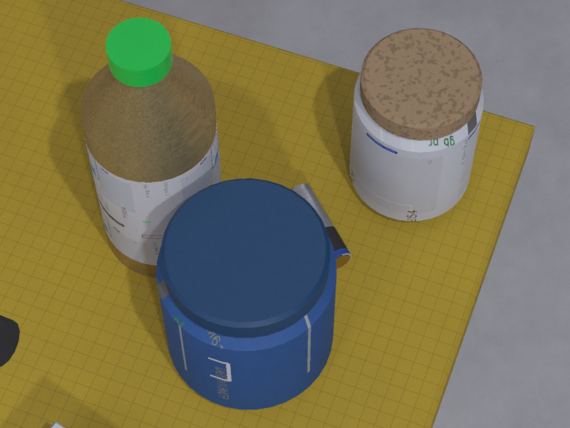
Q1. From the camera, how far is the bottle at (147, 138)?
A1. 72.1 centimetres

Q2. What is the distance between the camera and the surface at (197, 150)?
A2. 73.8 centimetres

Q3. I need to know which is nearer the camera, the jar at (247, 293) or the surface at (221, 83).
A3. The jar at (247, 293)

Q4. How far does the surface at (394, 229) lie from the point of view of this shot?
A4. 84.6 centimetres

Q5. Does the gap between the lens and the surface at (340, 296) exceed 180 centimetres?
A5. No

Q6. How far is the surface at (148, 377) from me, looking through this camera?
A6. 80.2 centimetres

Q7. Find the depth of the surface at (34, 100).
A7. 88.9 centimetres

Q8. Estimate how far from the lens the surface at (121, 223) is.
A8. 78.9 centimetres

